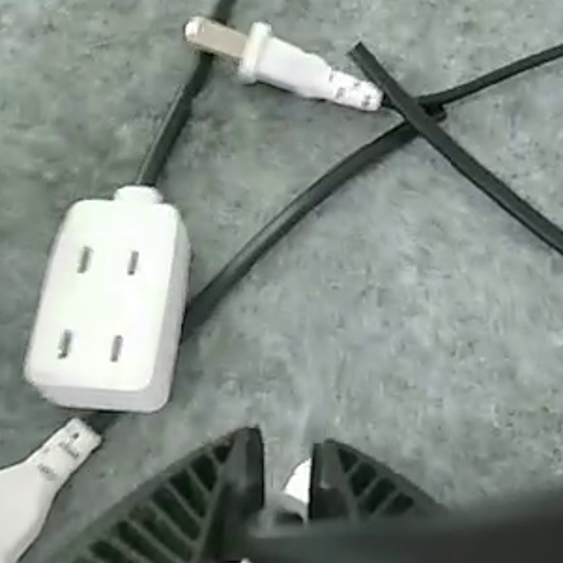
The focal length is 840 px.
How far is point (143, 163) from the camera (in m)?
0.233
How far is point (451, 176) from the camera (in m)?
0.236
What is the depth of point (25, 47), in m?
0.241
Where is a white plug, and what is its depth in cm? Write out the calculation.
Location: (116, 277)
Endpoints: (92, 407), (130, 188)
Apparent size = √((130 - 92)² + (407 - 188)²) = 222 px
Actual size ≈ 5.8 cm
Distance from the camera = focal length × actual size / apparent size = 840 × 5.8 / 222 = 21.9 cm
